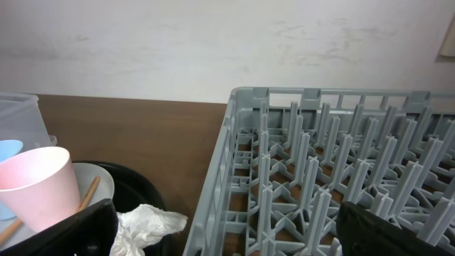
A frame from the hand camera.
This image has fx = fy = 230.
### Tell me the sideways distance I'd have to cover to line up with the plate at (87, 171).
218mm to the left to line up with the plate at (87, 171).

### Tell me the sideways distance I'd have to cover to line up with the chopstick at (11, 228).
260mm to the left to line up with the chopstick at (11, 228).

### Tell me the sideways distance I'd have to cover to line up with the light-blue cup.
288mm to the left to line up with the light-blue cup.

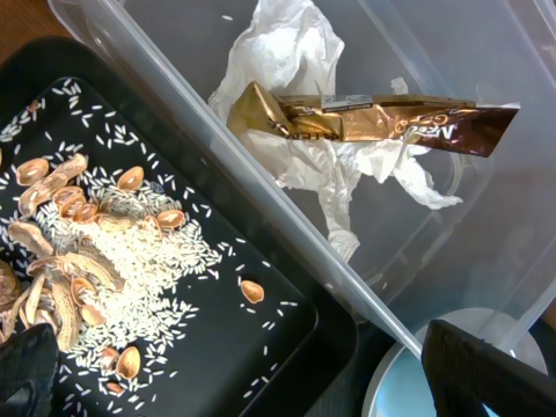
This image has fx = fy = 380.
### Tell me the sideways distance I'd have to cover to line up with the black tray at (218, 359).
18mm to the left to line up with the black tray.

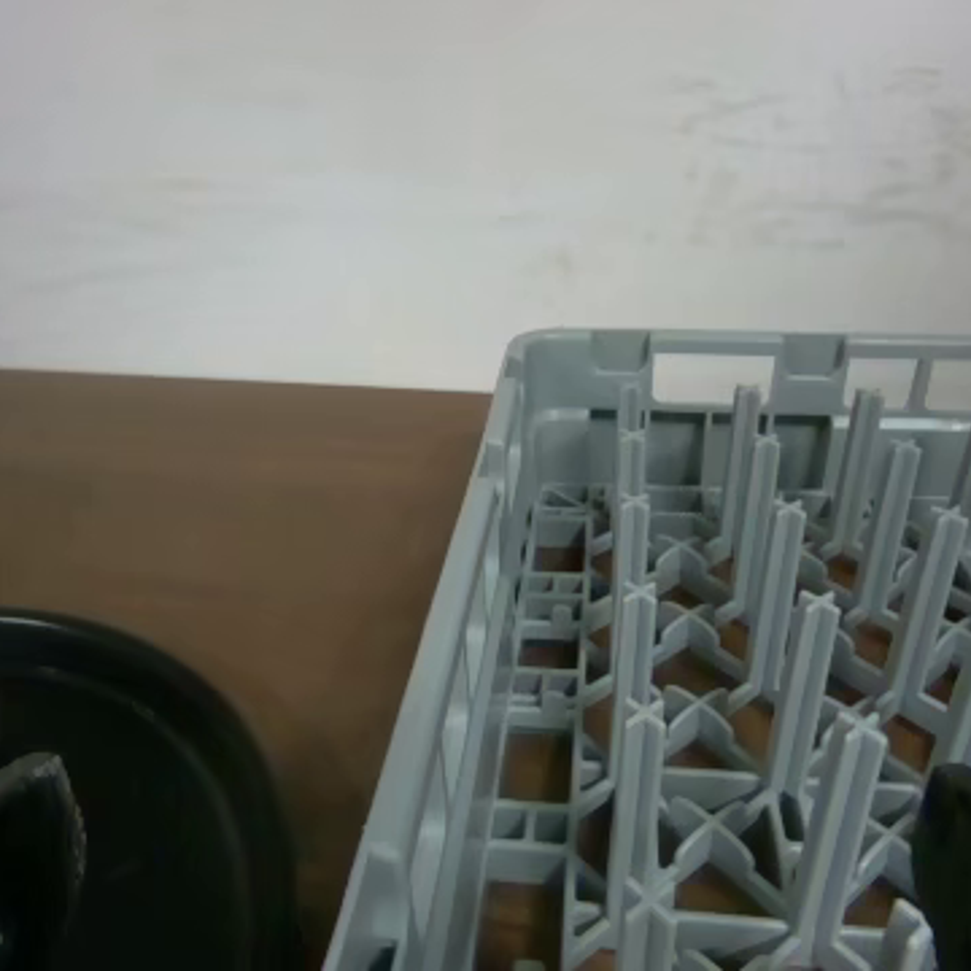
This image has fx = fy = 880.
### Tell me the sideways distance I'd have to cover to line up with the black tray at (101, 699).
162mm to the left to line up with the black tray.

